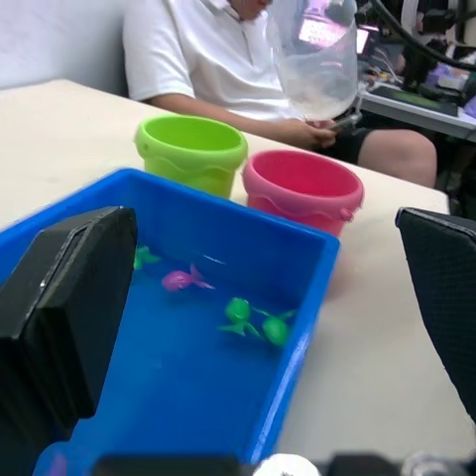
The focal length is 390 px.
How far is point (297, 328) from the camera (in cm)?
21.7
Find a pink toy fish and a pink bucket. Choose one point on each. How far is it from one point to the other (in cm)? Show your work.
Pink toy fish: at (176, 282), depth ≈ 31.5 cm
Pink bucket: at (297, 197), depth ≈ 31.6 cm
Offset in the image plane ≈ 12.0 cm
Depth offset = 31.6 − 31.5 = 0.1 cm
Distance = √(offset in the image plane² + depth offset²) = √(12.0² + 0.1²) = 12.0 cm
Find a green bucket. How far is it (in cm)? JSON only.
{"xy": [197, 153], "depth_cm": 35.1}
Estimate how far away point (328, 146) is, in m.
0.962
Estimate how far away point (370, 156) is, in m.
0.873
